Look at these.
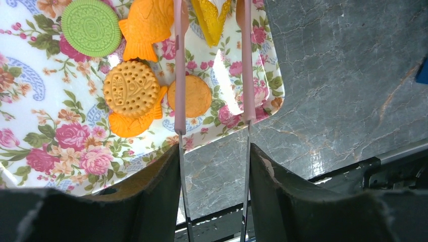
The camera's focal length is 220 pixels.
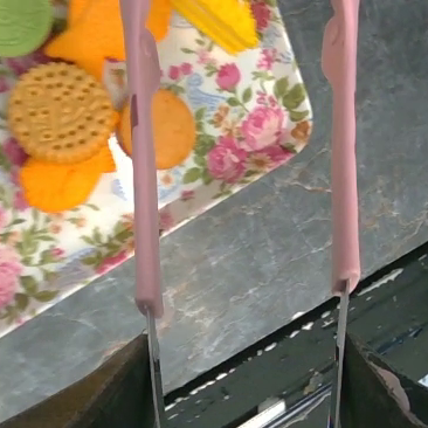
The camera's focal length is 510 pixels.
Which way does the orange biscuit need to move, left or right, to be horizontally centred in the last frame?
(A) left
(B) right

B

